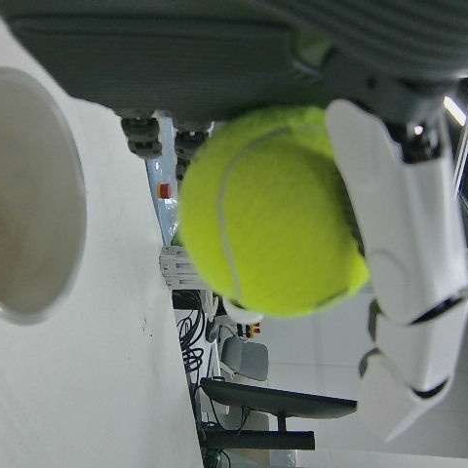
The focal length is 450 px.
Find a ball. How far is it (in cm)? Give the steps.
Position in the image: (271, 214)
Opposite edges: (236, 119), (292, 316)
Size in pixels = √((292 - 236)² + (316 - 119)²) = 205 px
Real size ≈ 4.7 cm
Depth = focal length × real size / size in pixels = 450 × 4.7 / 205 = 10.3 cm
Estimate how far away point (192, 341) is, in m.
0.970
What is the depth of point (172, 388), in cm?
74.1
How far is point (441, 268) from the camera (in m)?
0.079
